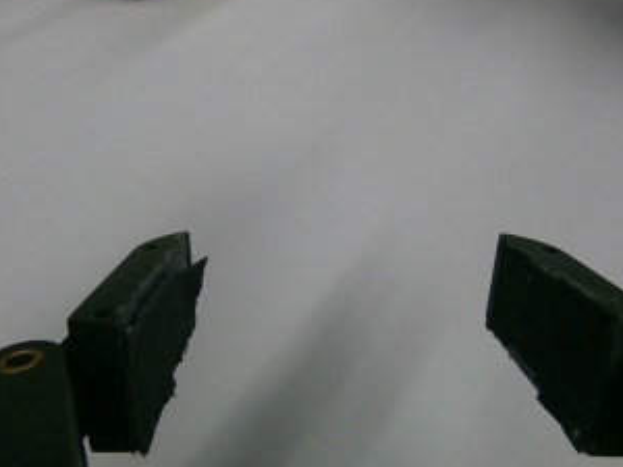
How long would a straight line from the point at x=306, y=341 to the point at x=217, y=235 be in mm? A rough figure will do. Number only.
56

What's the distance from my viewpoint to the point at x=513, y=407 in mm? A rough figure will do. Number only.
165

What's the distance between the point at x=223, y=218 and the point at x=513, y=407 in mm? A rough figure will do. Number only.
133

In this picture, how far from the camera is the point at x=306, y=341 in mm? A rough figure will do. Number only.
167

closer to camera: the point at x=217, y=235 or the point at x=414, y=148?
point at x=217, y=235

